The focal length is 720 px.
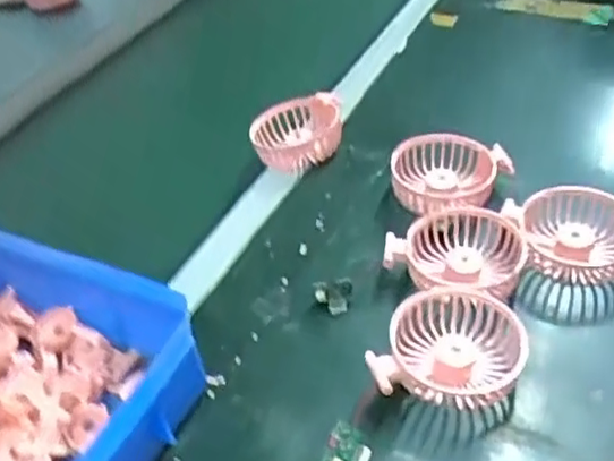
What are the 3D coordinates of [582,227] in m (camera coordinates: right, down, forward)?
(0.224, -0.003, 0.586)

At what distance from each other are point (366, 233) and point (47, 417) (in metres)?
0.29

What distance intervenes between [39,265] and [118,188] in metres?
1.26

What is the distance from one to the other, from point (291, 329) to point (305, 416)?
3.16 inches

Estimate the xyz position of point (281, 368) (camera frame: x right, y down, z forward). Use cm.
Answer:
(-1.8, 10.0, 51.7)

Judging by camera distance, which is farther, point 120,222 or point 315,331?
point 120,222

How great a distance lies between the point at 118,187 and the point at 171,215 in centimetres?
15.1

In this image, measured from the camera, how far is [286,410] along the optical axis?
49.3 centimetres

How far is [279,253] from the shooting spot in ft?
1.99

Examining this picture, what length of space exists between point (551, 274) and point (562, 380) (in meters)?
0.10

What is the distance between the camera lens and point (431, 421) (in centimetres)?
46.7

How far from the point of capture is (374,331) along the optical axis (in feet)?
1.75

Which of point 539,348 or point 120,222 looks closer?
point 539,348

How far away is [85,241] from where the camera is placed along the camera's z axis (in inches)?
73.75

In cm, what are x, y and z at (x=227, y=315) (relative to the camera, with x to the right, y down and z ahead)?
(-6.2, 6.5, 55.2)

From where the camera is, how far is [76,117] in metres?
1.56

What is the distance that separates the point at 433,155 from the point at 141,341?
12.86 inches

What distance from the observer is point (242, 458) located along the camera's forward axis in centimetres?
46.3

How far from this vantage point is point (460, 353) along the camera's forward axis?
0.49 m

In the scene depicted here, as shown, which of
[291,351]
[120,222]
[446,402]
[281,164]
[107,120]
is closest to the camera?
[446,402]

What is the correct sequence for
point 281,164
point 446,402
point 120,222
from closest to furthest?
point 446,402 → point 281,164 → point 120,222

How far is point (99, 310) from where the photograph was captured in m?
0.53

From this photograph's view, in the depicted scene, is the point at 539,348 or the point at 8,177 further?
the point at 8,177
